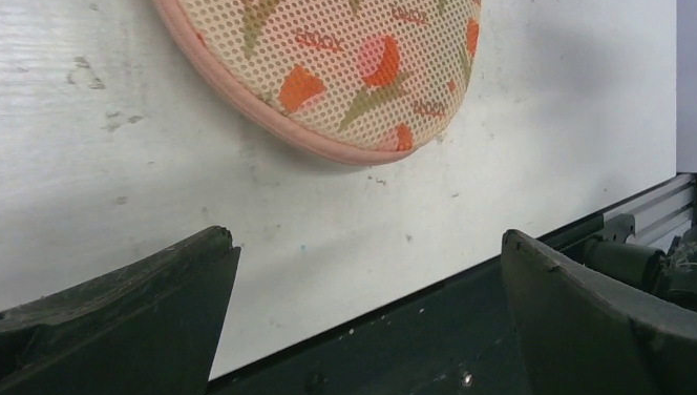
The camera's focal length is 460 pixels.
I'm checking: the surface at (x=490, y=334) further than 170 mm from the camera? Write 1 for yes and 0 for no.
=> 1
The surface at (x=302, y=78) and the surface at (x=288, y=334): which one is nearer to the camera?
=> surface at (x=302, y=78)
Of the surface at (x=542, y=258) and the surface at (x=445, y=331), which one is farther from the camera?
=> surface at (x=445, y=331)
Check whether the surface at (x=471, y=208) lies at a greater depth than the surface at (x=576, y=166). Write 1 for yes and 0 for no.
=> 0
